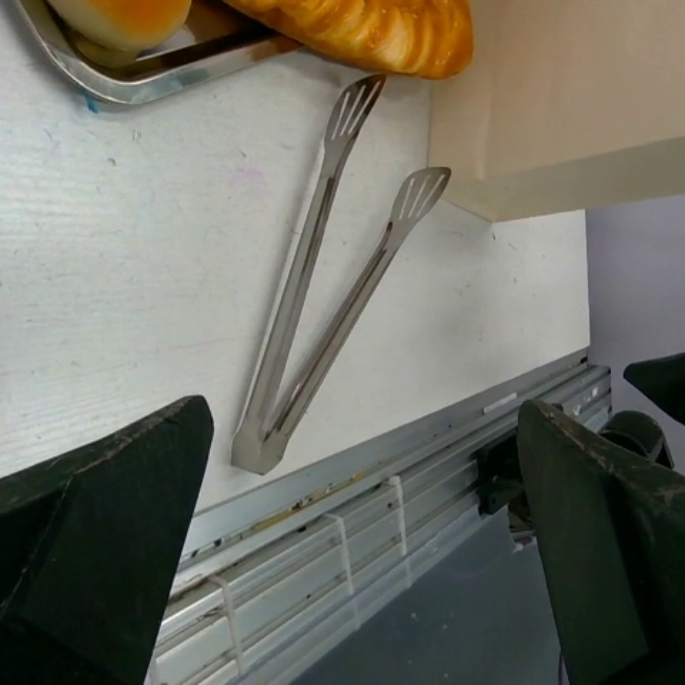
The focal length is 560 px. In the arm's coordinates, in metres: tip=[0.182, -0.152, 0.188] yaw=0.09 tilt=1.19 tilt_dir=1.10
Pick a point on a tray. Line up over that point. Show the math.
Tray: at (219, 42)
Going straight down, the gripper lands at: (67, 387)
Error right in the image ~ 0.073 m
Error up in the image ~ 0.191 m
Image right, in the arm's axes = (cos(yaw), sin(yaw)) = (cos(0.09), sin(0.09)) = (0.996, 0.090)
Image up, in the arm's axes = (-sin(yaw), cos(yaw)) = (-0.090, 0.996)
Move = error right * image right + error up * image up = 0.073 * (0.996, 0.090) + 0.191 * (-0.090, 0.996) = (0.056, 0.197) m
Target = tip + move = (0.182, -0.152) + (0.056, 0.197) = (0.238, 0.045) m
Distance to move = sqrt(0.056**2 + 0.197**2) = 0.205 m
Lined up already (within 0.02 m)? 0.205 >= 0.02, so no
